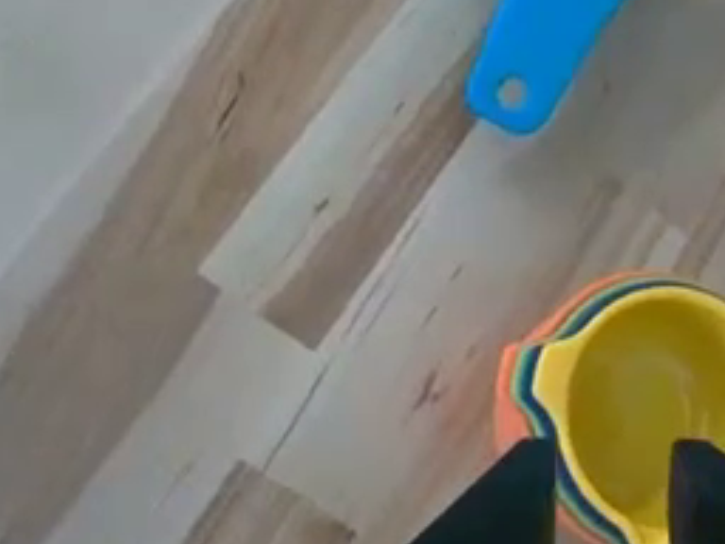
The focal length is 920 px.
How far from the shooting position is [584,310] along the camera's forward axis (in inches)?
10.06

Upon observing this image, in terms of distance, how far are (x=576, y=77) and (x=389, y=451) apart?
5.92 inches

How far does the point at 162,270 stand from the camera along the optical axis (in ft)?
0.986

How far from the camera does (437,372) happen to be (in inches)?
12.00

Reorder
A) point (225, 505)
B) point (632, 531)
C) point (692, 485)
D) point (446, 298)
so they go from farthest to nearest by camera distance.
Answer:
point (446, 298), point (225, 505), point (632, 531), point (692, 485)

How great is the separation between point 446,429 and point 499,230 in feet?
0.232

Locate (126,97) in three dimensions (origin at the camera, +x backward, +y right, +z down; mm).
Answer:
(-310, -72, -54)

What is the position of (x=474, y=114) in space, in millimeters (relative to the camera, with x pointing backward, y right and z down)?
(-324, 40, -55)

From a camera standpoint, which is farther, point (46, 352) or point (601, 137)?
point (601, 137)

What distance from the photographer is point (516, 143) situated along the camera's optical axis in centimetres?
32.4

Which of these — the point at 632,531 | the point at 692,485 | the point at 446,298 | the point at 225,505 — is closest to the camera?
the point at 692,485

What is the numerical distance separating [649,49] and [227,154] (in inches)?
6.28

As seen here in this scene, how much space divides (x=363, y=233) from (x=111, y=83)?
90 millimetres

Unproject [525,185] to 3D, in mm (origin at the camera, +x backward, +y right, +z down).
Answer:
(-322, 58, -30)

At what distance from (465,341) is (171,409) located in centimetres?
9.5

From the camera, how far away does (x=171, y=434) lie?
29.2 cm

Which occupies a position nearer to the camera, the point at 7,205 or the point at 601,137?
the point at 7,205

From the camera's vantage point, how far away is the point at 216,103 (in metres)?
0.313

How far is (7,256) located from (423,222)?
126mm

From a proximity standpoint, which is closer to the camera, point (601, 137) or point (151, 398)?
point (151, 398)

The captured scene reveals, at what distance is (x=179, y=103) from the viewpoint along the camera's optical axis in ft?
1.022

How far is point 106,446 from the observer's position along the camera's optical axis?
28.9 centimetres

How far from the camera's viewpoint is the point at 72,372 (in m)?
0.292
